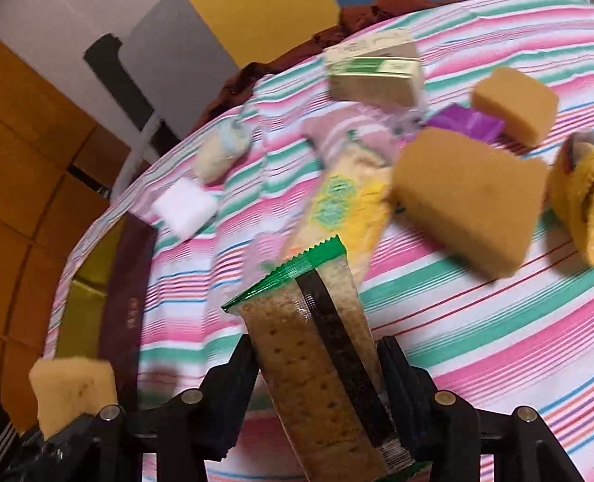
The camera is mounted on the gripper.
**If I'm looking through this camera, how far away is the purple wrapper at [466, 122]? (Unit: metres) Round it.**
0.16 m

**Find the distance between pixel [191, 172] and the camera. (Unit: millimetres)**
384 mm

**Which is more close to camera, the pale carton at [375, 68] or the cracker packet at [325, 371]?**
the cracker packet

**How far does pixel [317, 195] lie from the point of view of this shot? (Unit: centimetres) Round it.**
16 cm

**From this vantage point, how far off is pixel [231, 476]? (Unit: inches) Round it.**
6 in

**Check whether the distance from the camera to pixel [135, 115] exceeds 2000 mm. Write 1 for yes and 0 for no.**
0

